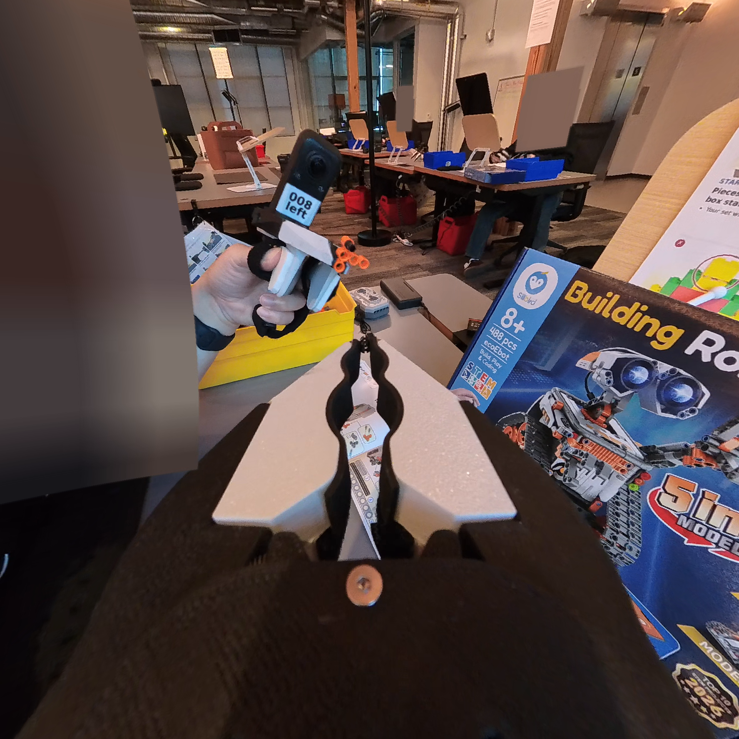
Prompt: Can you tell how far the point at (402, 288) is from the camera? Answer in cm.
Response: 73.8

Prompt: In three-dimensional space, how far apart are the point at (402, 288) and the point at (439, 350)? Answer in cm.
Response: 23.4

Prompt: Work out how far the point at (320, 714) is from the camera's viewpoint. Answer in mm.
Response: 38

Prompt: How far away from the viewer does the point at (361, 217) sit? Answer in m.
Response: 4.363

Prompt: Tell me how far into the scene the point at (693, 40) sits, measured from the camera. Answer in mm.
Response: 4789

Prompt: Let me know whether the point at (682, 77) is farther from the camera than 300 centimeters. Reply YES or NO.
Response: YES.

